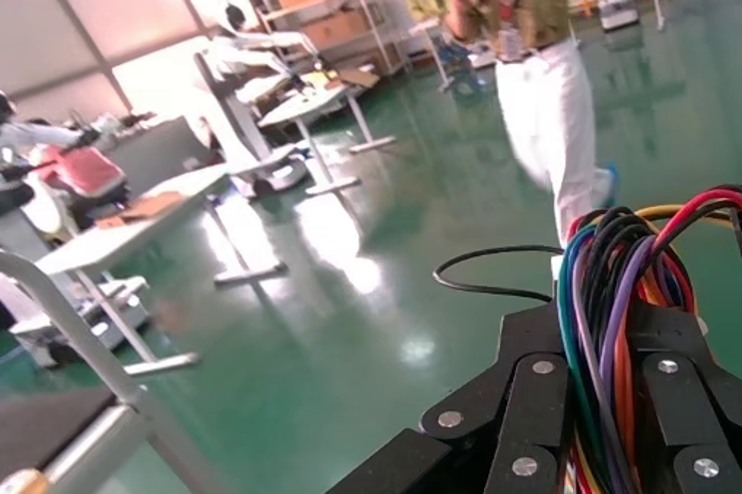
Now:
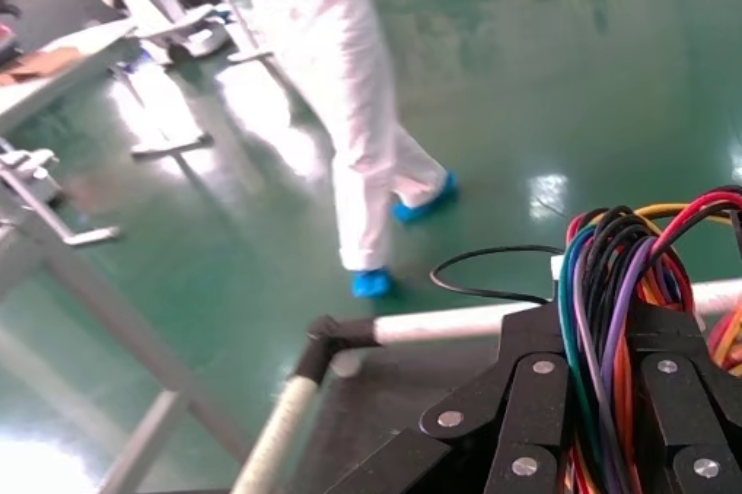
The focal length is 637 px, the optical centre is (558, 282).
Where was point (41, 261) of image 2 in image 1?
[147, 436]
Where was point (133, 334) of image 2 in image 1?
out of view
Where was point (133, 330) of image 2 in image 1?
out of view
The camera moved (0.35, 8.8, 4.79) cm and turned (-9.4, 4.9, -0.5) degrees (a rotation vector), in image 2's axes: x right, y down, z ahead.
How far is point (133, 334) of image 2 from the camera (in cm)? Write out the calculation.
In image 1: out of view, so can't triangulate
Estimated depth: about 77.9 cm
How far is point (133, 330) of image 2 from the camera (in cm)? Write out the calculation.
In image 1: out of view, so can't triangulate
Estimated depth: about 77.8 cm
